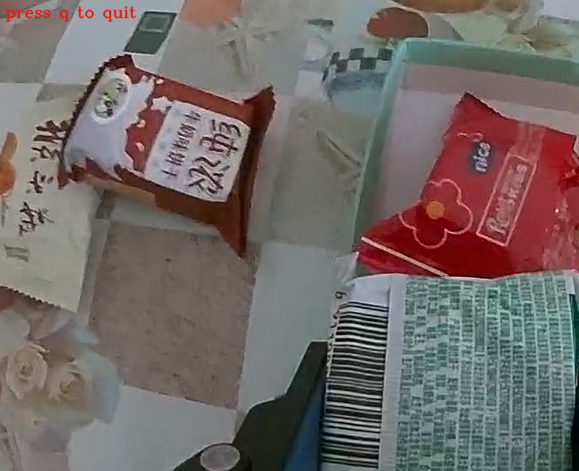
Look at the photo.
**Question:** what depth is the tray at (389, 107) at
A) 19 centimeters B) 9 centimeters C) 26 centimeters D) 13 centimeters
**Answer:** A)

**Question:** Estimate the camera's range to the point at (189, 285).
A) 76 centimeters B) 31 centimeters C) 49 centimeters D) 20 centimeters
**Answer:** D)

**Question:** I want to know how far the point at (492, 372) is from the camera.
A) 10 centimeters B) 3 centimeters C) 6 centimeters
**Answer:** A)

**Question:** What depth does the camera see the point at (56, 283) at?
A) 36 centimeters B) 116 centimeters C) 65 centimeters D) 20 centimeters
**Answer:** D)

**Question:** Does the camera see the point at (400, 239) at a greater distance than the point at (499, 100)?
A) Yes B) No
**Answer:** B)

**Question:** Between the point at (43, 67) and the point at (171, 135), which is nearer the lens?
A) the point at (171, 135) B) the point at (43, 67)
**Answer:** A)

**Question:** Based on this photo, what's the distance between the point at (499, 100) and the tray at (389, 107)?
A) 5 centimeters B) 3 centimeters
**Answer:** A)

